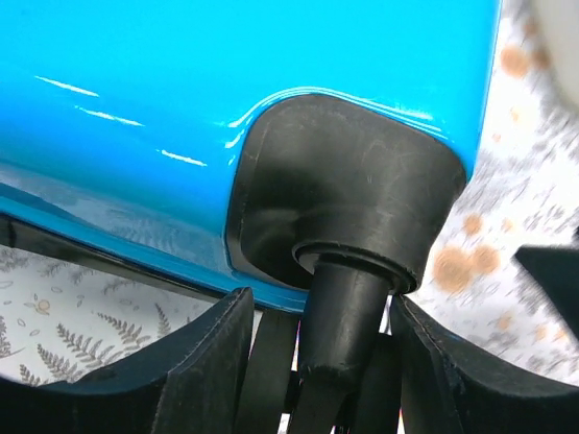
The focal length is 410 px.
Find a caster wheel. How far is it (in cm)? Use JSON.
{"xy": [364, 428], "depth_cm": 11.4}
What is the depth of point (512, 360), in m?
0.424
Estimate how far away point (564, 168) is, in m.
0.481
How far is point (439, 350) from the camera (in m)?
0.091
